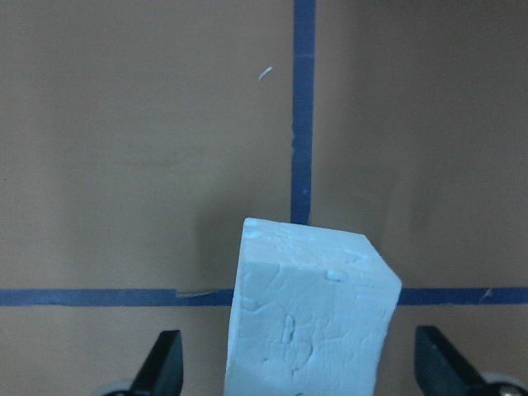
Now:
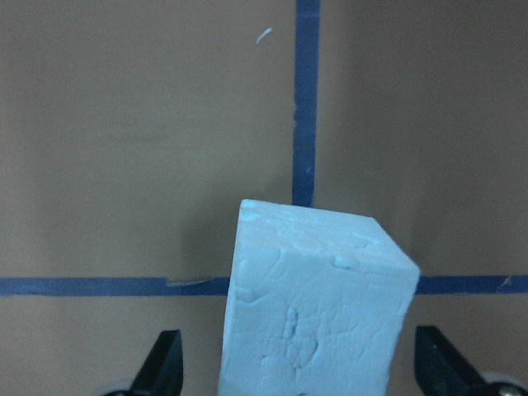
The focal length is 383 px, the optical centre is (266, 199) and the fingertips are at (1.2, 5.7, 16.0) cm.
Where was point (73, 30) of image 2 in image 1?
[96, 66]
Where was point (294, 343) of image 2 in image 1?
[291, 347]
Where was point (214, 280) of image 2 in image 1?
[220, 292]
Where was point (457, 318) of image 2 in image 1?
[443, 327]
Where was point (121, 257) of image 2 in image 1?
[135, 270]
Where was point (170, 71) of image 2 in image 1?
[181, 104]
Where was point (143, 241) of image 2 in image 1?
[155, 255]
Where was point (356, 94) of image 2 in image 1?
[348, 125]
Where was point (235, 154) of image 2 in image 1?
[239, 177]
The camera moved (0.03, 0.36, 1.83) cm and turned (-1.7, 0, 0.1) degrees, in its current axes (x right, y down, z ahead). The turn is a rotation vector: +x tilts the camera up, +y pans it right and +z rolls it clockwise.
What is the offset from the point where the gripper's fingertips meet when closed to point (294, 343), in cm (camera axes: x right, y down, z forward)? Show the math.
Same point in image 1: (291, 347)
Lens distortion: small
With the camera's turn undone = (291, 347) rotated by (1.7, 0, -0.1) degrees = (291, 334)
Parallax in y = 334 - 343 = -9 px, too small to triangulate
Estimated depth ~ 12.7 cm
Right of the camera = (x - centre x) * depth / focal length = (294 - 266) * 12.7 / 383 = 0.9 cm
Down from the camera = (y - centre y) * depth / focal length = (343 - 199) * 12.7 / 383 = 4.8 cm
Offset = (right, down, depth) - fingertips = (0.9, 4.8, 12.7) - (1.2, 5.7, 16.0) = (-0.3, -0.9, -3.3) cm
Between the fingers? maybe
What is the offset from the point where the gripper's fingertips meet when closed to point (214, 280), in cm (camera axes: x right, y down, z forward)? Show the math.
Same point in image 1: (220, 292)
Lens distortion: small
With the camera's turn undone = (220, 292) rotated by (1.7, 0, -0.1) degrees = (220, 280)
Parallax in x = 220 - 214 = 6 px, too small to triangulate
Estimated depth ~ 18.6 cm
Right of the camera = (x - centre x) * depth / focal length = (214 - 266) * 18.6 / 383 = -2.5 cm
Down from the camera = (y - centre y) * depth / focal length = (280 - 199) * 18.6 / 383 = 3.9 cm
Offset = (right, down, depth) - fingertips = (-2.5, 3.9, 18.6) - (1.2, 5.7, 16.0) = (-3.7, -1.8, 2.6) cm
Between the fingers? no
